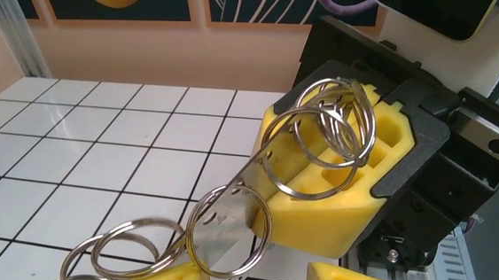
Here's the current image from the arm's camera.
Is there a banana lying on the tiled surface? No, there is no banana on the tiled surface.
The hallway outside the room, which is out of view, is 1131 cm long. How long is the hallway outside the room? The hallway outside the room is 1131 cm long.
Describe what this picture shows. A yellow and black device with several shiny metal rings is held over a white tiled surface, with framed pictures on the wall behind it.
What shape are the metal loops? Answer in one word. Round
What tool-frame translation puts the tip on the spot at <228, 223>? 0.8 centimetres to the left, 1.0 centimetres up and 1.0 centimetres forward.
